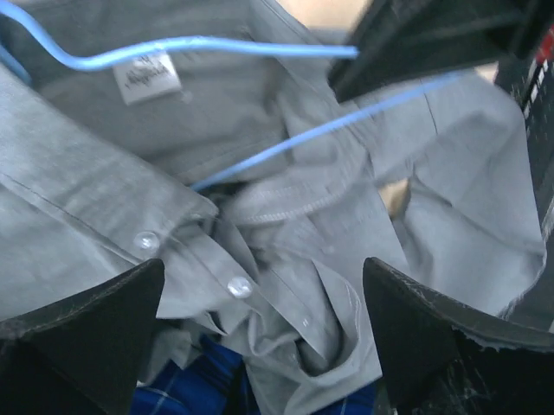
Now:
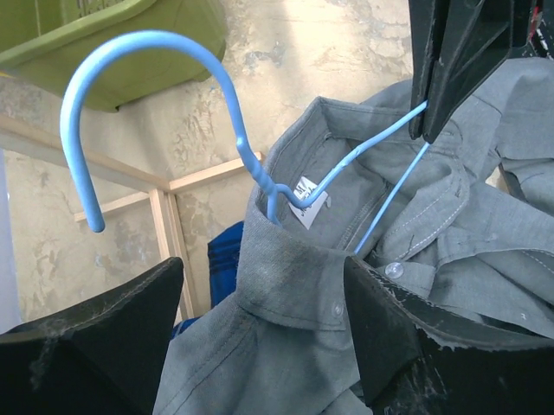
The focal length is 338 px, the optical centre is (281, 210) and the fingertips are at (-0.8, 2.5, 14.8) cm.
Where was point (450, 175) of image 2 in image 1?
[332, 164]
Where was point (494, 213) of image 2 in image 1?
[361, 223]
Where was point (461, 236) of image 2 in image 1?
[306, 230]
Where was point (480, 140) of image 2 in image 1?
[401, 145]
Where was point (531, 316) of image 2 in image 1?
[312, 325]
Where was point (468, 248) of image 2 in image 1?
[301, 246]
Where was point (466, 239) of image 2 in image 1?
[307, 235]
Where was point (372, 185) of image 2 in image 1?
[266, 120]
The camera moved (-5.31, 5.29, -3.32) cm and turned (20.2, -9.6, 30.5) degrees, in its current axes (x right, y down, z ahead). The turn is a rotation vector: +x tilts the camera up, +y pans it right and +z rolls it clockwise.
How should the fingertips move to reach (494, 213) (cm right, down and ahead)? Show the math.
In image 1: (361, 223)
Lens distortion: small
With the camera's turn undone = (361, 223) rotated by (-20.2, 9.6, -30.5) degrees = (456, 282)
Disparity in y = 282 - 213 = 69 px
Pixels from centre = 282 - 210 = 72 px
Depth = (focal length × move down - pixels from centre × move ahead) / disparity = (338 × 5.29 - 72 × (-3.32)) / 69 = (1788.02 - (-239.04)) / 69 = 2027.06 / 69 = 29.4 cm
Right of the camera ≈ 18.8 cm
Down from the camera ≈ 0.3 cm
Offset = (right, down, depth) - fingertips = (18.8, 0.3, 29.4) - (-0.8, 2.5, 14.8) = (19.6, -2.2, 14.6) cm
Between the fingers? no
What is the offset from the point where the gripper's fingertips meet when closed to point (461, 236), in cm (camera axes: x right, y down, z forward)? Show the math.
In image 1: (306, 230)
Lens distortion: small
With the camera's turn undone = (306, 230) rotated by (-20.2, 9.6, -30.5) degrees = (407, 320)
Disparity in y = 320 - 236 = 84 px
Pixels from centre = 320 - 210 = 110 px
Depth = (focal length × move down - pixels from centre × move ahead) / disparity = (338 × 5.29 - 110 × (-3.32)) / 84 = (1788.02 - (-365.2)) / 84 = 2153.22 / 84 = 25.6 cm
Right of the camera ≈ 13.8 cm
Down from the camera ≈ 2.0 cm
Offset = (right, down, depth) - fingertips = (13.8, 2.0, 25.6) - (-0.8, 2.5, 14.8) = (14.6, -0.5, 10.8) cm
Between the fingers? no
